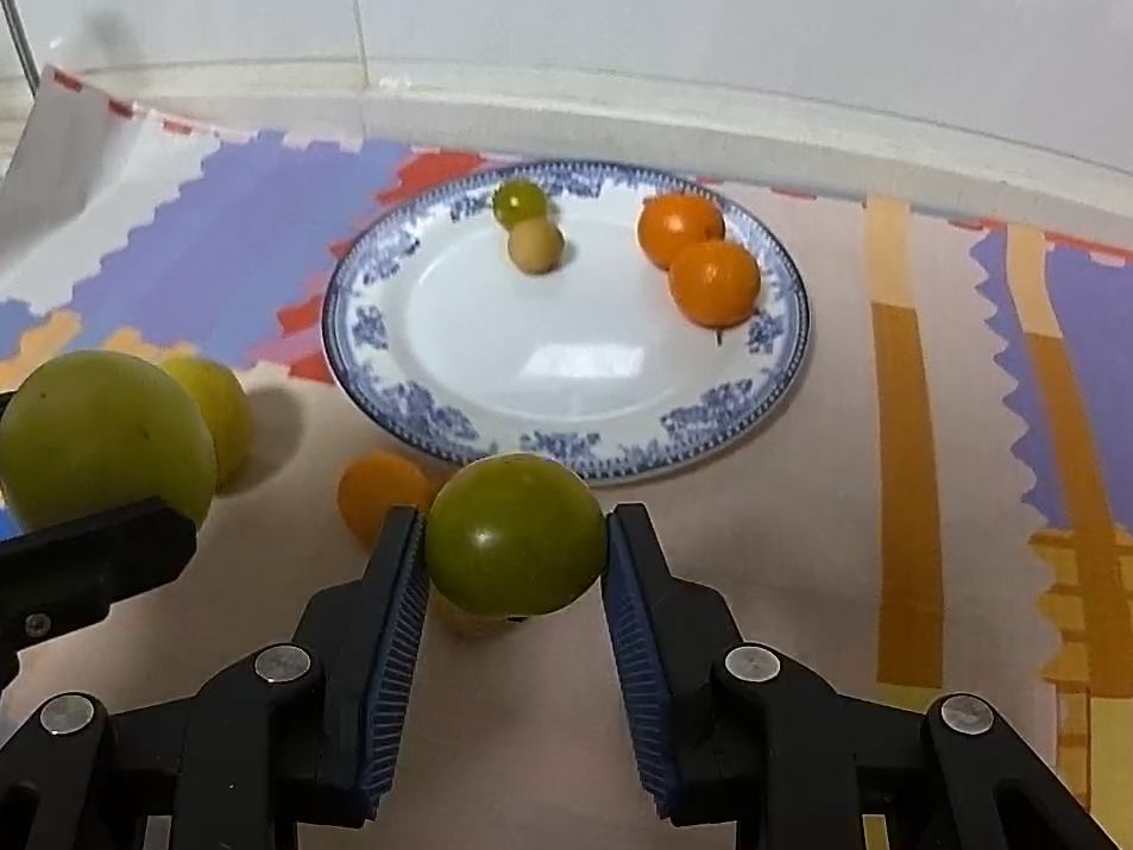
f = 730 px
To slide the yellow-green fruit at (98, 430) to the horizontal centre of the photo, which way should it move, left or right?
Right
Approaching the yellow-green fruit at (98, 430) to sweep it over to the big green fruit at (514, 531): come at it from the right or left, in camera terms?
Left
